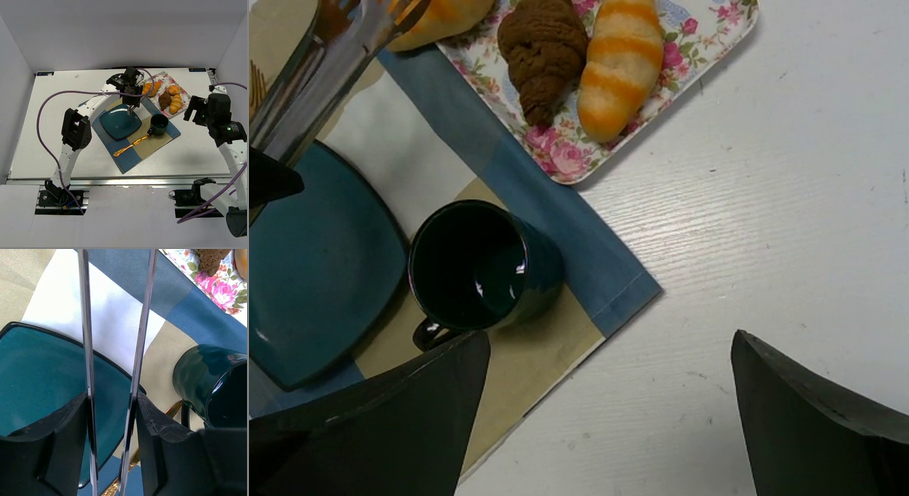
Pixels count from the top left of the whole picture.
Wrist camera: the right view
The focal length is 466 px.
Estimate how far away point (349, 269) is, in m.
0.405
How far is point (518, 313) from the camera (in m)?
0.319
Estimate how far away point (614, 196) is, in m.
0.382
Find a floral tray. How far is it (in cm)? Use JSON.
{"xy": [705, 36], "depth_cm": 37.3}
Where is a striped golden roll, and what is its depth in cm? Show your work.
Position in the image: (619, 65)
Edges: (587, 62), (657, 79)
Size in pixels = sqrt((657 - 587)**2 + (79 - 62)**2) = 72 px
True size ~ 5.6 cm
Depth = focal length * true size / size in pixels = 466 * 5.6 / 72 = 36.2 cm
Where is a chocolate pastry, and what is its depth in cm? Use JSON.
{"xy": [543, 53], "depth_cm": 35.1}
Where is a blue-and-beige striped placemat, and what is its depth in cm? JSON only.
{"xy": [599, 267], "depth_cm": 37.2}
